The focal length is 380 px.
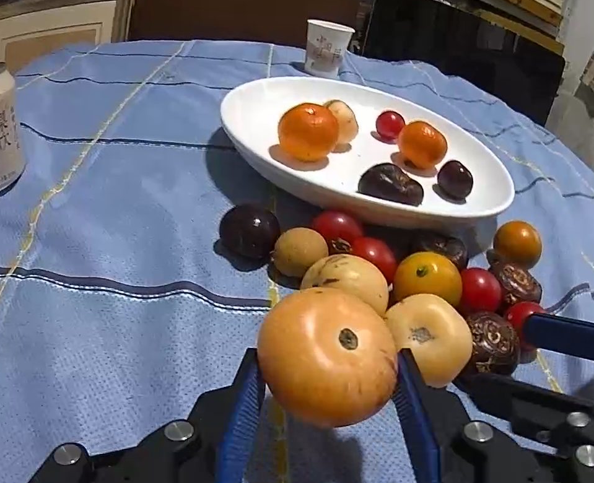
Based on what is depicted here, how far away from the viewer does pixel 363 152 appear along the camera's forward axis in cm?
33.2

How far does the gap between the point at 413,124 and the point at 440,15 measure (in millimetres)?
1248

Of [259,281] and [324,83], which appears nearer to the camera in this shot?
[259,281]

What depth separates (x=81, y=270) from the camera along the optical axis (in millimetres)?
182

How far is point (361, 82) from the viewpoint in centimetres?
57.1

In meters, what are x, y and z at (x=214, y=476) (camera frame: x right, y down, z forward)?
(-0.017, 0.046, 0.064)

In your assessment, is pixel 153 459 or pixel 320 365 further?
pixel 320 365

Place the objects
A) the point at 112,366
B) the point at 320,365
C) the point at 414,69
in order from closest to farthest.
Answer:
1. the point at 320,365
2. the point at 112,366
3. the point at 414,69

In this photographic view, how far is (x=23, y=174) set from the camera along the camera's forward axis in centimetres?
23.7

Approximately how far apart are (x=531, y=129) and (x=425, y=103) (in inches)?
8.59

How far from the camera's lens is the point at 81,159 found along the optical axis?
26.9 centimetres

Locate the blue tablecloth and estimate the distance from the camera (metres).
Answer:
(54, 304), 0.162 metres

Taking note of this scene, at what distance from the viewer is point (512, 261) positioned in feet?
0.777

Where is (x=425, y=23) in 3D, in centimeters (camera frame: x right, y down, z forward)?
(46.3, -83.6, 121.4)

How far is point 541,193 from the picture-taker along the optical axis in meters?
0.359

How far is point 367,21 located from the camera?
4.150ft

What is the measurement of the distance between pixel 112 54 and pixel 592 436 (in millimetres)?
697

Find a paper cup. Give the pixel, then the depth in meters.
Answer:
(328, 47), 0.520 meters

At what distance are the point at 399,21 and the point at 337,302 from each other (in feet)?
4.683

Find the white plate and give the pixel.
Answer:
(488,208)
